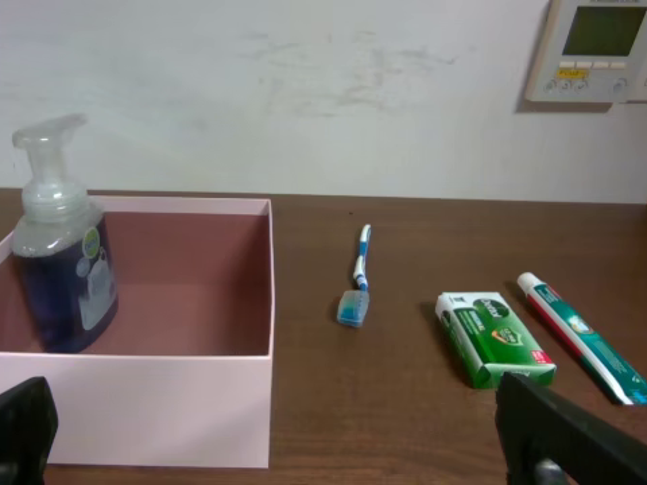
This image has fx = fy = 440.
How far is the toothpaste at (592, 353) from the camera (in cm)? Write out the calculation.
True span ≈ 13.7 cm
Opposite edges: (518, 282), (646, 405)
Apparent span = √((646 - 518)² + (405 - 282)²) = 178 px
Distance from the camera = focal length × true span / apparent span = 440 × 13.7 / 178 = 33.9 cm
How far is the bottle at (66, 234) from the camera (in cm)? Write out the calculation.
True span ≈ 6.4 cm
Opposite edges: (13, 244), (105, 227)
Apparent span = √((105 - 13)² + (244 - 227)²) = 94 px
Distance from the camera = focal length × true span / apparent span = 440 × 6.4 / 94 = 30.0 cm
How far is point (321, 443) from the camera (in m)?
0.28
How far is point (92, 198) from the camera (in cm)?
37.2
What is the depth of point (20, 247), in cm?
29.6
